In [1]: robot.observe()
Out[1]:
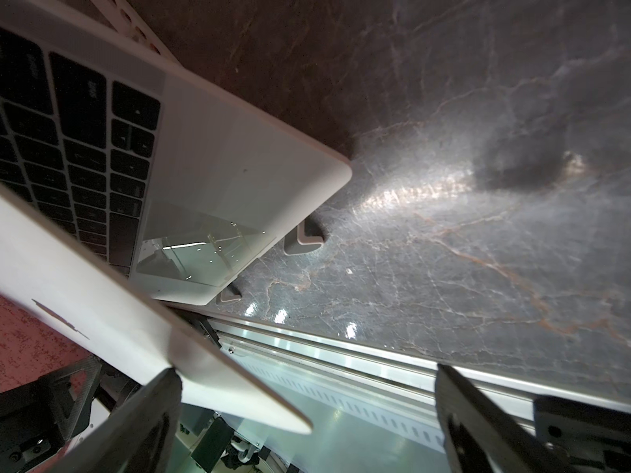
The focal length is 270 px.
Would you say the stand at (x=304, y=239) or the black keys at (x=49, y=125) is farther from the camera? stand
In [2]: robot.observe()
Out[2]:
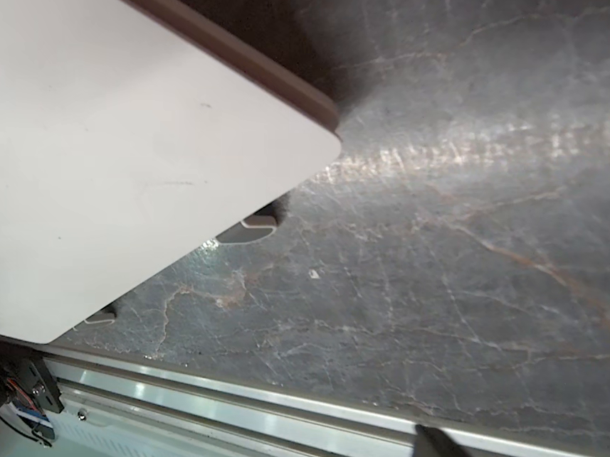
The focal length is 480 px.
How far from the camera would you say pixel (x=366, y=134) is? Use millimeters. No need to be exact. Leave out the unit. 196
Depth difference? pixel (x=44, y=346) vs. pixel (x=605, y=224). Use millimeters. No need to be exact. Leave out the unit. 227
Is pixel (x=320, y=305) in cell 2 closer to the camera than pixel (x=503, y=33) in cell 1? Nope.
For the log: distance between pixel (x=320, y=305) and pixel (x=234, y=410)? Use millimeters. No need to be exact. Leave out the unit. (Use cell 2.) 126
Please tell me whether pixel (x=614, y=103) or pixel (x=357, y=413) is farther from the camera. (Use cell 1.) pixel (x=357, y=413)
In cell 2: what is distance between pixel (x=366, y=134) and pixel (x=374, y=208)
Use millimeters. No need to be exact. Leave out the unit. 31
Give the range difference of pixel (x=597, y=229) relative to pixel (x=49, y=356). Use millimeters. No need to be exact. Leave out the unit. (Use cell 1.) -444
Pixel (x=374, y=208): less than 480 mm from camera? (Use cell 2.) Yep.
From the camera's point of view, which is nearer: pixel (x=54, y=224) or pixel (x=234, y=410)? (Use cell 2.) pixel (x=54, y=224)
